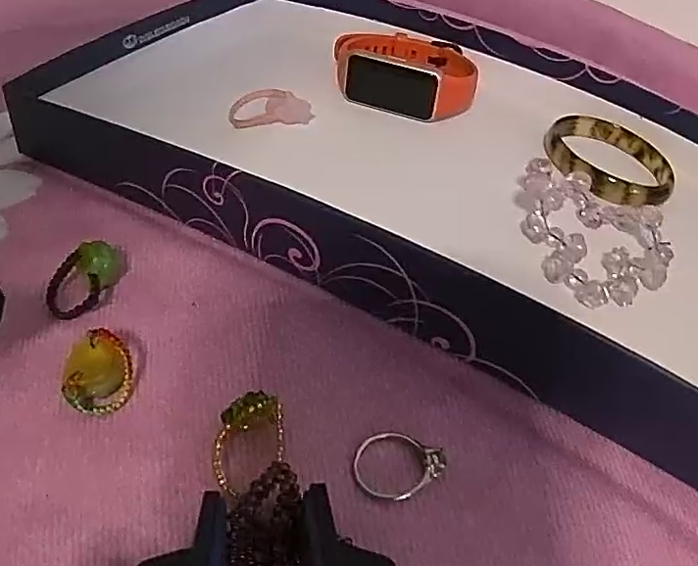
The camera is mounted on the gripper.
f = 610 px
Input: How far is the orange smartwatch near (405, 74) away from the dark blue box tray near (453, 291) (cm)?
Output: That's roughly 13.3 centimetres.
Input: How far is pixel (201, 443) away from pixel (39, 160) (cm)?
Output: That's roughly 15.0 centimetres.
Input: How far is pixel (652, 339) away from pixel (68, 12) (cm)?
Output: That's roughly 38.6 centimetres.
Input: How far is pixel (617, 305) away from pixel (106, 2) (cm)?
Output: That's roughly 36.0 centimetres.
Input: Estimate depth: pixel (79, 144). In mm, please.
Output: 196 millimetres, roughly.
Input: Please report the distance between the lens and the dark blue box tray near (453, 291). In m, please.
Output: That's 0.149 metres.
